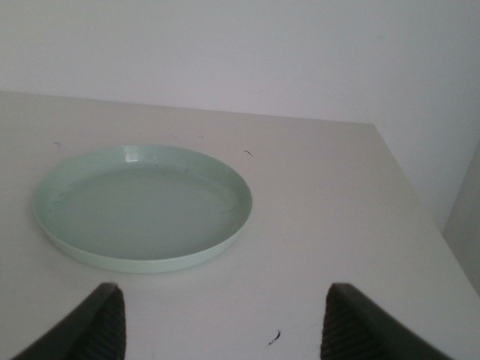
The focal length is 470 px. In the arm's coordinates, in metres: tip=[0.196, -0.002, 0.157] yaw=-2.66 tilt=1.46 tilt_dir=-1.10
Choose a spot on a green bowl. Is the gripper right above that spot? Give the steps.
Green bowl: at (142, 207)
Where the gripper would land: below the picture
Gap right in the picture: about -0.055 m
Gap up in the picture: about 0.274 m
Picture right, in the arm's axes = (cos(yaw), sin(yaw)) = (cos(-2.66), sin(-2.66)) = (-0.886, -0.463)
Picture up, in the arm's axes = (-sin(yaw), cos(yaw)) = (0.463, -0.886)
Move = gap right * picture right + gap up * picture up = -0.055 * (-0.886, -0.463) + 0.274 * (0.463, -0.886) = (0.176, -0.217) m
Target = tip + move = (0.196, -0.002) + (0.176, -0.217) = (0.372, -0.219) m
Length of the move = sqrt(0.176^2 + (-0.217)^2) = 0.279 m
Lined up (within 0.02 m)? 0.279 >= 0.02, so no
